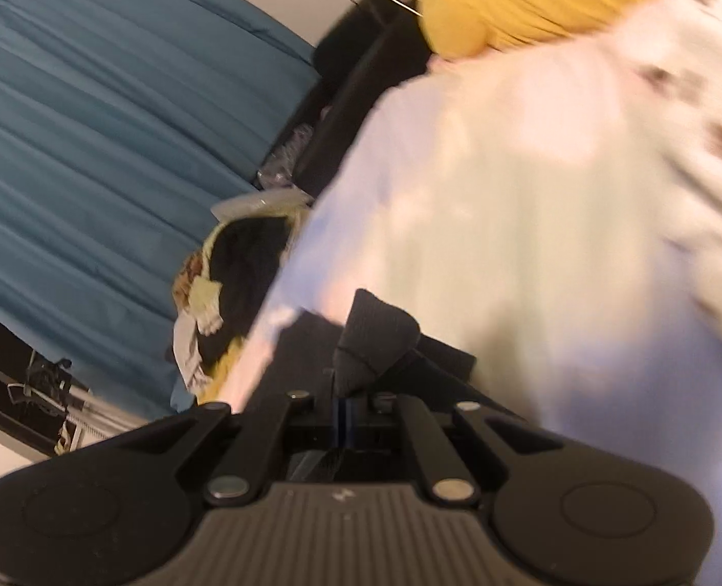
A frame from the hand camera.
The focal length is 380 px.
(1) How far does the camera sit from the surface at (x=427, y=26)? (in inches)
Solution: Around 21.1 inches
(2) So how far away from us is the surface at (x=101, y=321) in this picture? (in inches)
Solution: Around 50.6 inches
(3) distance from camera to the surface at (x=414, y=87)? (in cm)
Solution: Around 52.6 centimeters
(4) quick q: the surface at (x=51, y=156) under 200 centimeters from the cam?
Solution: Yes
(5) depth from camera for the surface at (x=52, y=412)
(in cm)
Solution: Around 99.7 centimeters
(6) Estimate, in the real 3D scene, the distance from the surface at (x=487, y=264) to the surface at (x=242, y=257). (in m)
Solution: Around 0.909 meters
